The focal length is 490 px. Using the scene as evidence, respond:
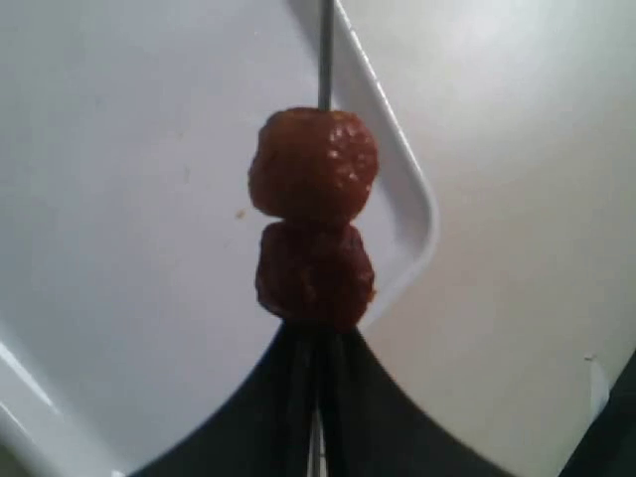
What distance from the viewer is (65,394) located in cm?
16.2

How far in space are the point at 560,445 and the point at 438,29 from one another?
267 mm

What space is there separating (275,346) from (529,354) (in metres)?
0.253

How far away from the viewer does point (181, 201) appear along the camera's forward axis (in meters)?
0.185

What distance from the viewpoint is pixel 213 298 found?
191mm

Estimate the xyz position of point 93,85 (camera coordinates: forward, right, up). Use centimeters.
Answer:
(16.9, -7.6, 4.5)

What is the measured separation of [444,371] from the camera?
26.1 centimetres

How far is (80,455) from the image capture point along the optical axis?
0.162 meters

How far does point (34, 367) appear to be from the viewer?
0.158m

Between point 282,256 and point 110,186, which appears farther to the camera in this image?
point 110,186

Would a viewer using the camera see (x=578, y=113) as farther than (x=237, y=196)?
Yes

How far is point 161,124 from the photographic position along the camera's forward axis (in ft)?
0.594

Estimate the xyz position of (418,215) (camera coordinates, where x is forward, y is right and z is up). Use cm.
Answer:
(24.5, 5.2, 0.1)

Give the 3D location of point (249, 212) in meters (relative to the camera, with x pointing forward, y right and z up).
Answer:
(0.200, -0.027, 0.002)

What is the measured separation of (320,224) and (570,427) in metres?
0.308

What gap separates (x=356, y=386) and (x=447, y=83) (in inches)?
8.58

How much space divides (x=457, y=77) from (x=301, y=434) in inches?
9.48

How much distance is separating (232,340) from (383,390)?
12.3 centimetres

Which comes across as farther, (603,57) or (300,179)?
(603,57)

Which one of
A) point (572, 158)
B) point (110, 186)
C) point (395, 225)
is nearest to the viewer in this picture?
point (110, 186)

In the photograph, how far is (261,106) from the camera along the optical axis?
0.204 metres

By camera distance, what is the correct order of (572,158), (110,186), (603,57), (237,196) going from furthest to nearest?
(603,57)
(572,158)
(237,196)
(110,186)

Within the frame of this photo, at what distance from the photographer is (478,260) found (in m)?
0.277
